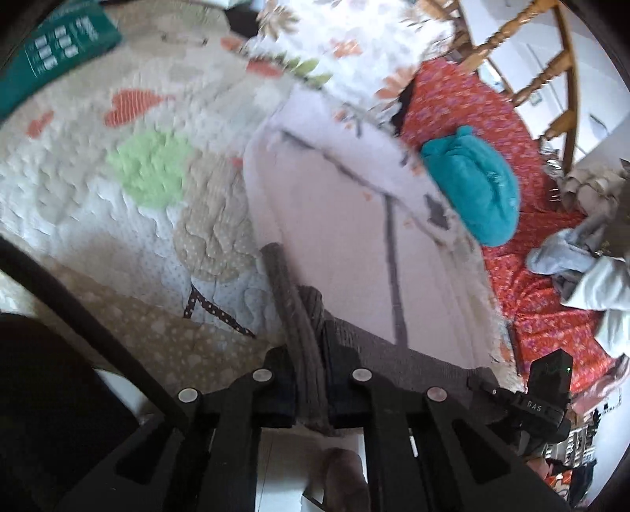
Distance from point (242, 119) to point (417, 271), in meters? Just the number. 0.314
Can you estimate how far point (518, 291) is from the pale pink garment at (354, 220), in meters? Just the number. 0.727
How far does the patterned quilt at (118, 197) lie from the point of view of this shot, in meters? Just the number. 0.147
